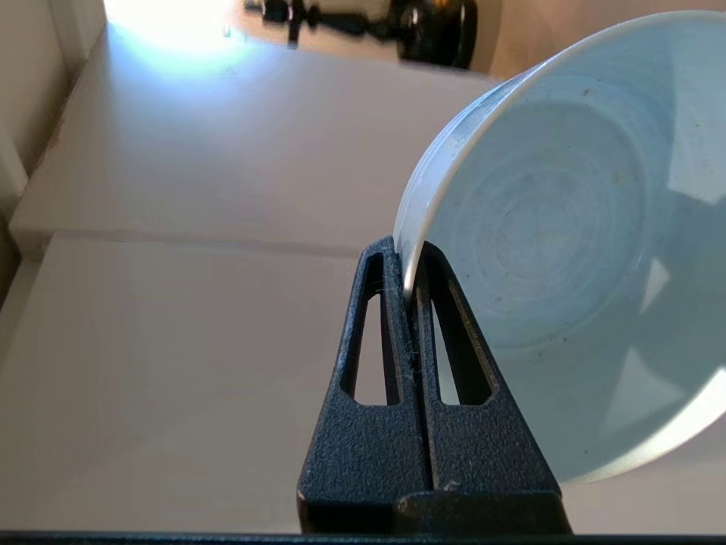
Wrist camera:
Q1. depth of the point at (338, 157)
A1. 0.530 metres

Q2. What is the distance between the camera and the point at (309, 213)?
A2. 0.469 metres

Q3. How far back is the point at (686, 507) relative to the point at (611, 376), as seen by the camera?
A3. 0.197 metres

Q4. how far away is the point at (338, 157) from the point at (171, 378)
A4. 0.294 metres

Q5. The point at (309, 213) is how far from the point at (7, 260)?
A5. 0.260 metres

